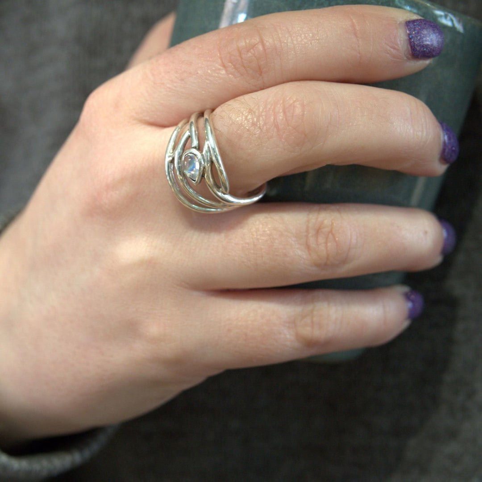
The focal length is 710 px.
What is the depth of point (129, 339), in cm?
19.3
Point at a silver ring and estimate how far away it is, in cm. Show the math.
Location: (201, 168)
Edges: (176, 127), (226, 210)
Size in the image = sqrt((226 - 176)^2 + (210 - 127)^2) = 97 px
True size: about 2.2 cm
Depth = focal length * true size / size in the image = 710 * 2.2 / 97 = 16.1 cm
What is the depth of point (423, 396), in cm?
23.5
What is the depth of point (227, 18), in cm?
16.4
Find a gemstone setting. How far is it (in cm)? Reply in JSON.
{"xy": [193, 165], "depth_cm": 16.0}
